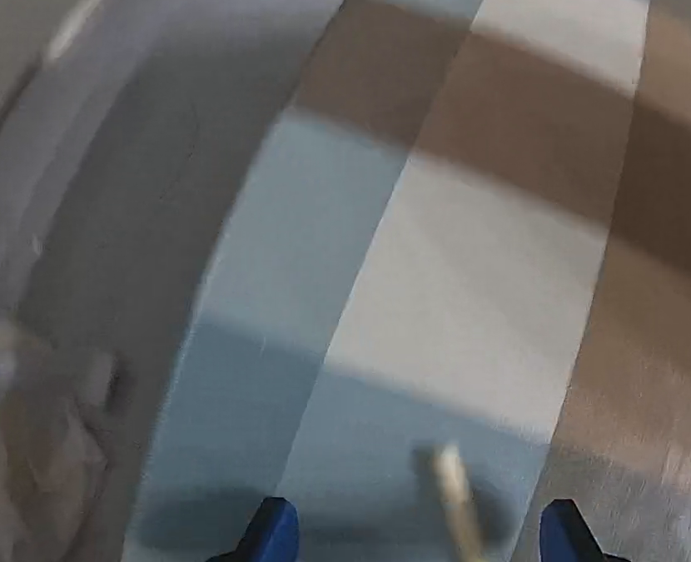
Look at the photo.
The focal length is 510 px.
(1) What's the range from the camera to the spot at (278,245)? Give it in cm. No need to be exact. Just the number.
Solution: 13
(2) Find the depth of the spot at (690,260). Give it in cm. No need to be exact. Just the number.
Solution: 12
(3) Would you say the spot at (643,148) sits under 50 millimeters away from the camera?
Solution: No
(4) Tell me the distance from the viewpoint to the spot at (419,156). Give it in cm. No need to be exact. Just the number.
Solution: 13
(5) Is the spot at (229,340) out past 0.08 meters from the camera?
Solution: Yes
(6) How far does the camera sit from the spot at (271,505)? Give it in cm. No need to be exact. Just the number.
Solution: 10
